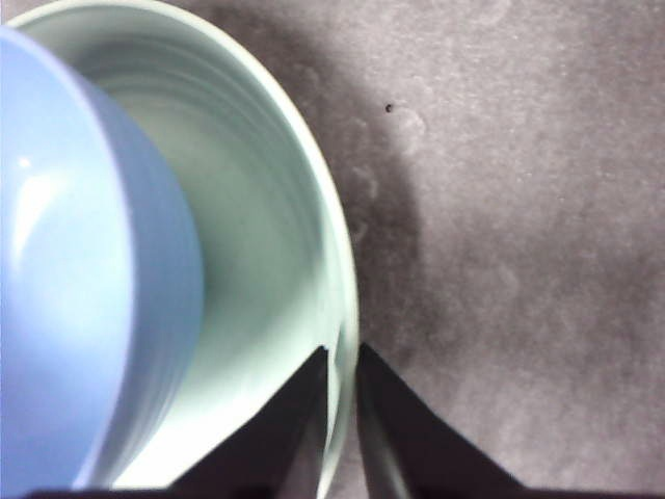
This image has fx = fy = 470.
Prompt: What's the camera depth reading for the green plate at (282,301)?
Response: 149 mm.

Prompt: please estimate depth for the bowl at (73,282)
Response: 164 mm.

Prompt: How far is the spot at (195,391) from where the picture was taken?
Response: 158 mm.

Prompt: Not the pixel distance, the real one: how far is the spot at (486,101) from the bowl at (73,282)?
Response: 148 mm.

